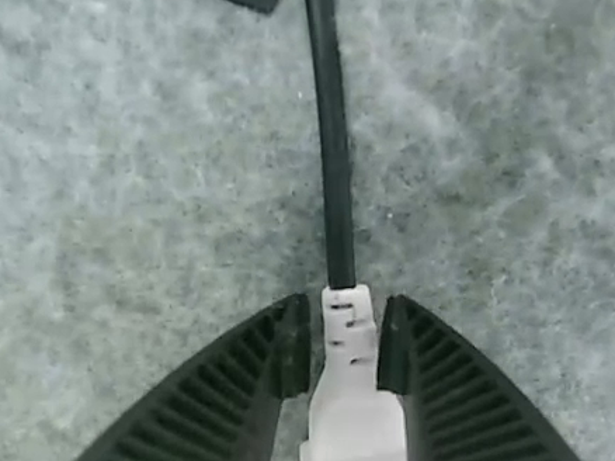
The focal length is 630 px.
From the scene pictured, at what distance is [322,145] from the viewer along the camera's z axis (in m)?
0.128

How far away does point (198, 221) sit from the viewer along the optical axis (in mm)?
129

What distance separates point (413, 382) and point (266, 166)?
0.052 metres

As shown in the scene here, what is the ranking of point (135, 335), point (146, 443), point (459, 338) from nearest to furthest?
point (146, 443), point (459, 338), point (135, 335)

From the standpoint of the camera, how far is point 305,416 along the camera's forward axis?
0.137 metres

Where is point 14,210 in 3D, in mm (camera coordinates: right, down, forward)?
(-55, -4, 126)

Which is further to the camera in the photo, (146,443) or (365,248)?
(365,248)

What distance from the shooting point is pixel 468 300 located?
0.444 feet

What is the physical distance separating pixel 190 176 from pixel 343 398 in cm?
5.4

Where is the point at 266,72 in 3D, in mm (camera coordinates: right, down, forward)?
(-8, -31, 125)

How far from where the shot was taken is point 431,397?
0.323 ft

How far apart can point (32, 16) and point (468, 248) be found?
0.096 meters

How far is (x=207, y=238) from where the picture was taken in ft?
0.424

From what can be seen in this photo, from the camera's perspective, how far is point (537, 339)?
0.454ft

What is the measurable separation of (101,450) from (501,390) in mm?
58

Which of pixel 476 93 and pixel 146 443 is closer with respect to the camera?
pixel 146 443

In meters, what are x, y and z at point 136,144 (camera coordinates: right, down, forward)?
(-0.033, -0.017, 0.125)

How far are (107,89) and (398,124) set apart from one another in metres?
0.057

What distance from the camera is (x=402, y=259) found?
0.436 ft

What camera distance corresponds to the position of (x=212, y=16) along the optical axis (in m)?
0.123

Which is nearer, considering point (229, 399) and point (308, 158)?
point (229, 399)

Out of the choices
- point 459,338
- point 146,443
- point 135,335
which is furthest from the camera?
point 135,335

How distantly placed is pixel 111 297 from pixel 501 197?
0.083 metres
